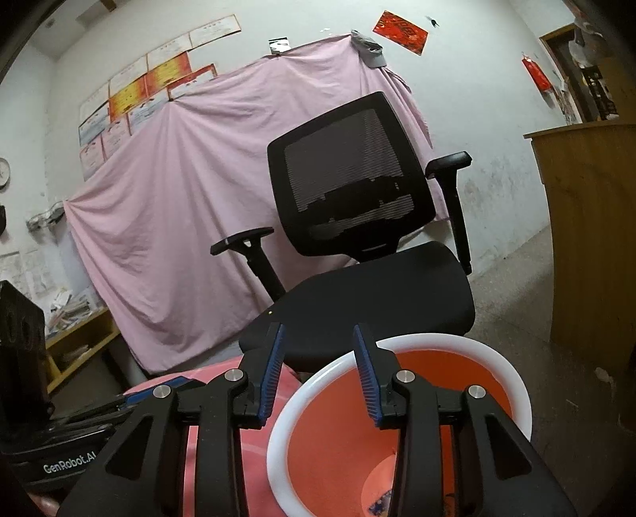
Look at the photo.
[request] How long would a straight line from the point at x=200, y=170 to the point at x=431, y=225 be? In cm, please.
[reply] 113.2cm
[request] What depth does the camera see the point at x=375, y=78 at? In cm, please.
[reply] 95.6cm
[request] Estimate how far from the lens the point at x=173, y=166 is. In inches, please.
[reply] 36.3in
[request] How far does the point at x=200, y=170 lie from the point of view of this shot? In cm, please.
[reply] 93.0cm
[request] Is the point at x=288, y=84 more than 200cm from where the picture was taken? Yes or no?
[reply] No
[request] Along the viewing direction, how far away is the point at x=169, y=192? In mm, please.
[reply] 939mm
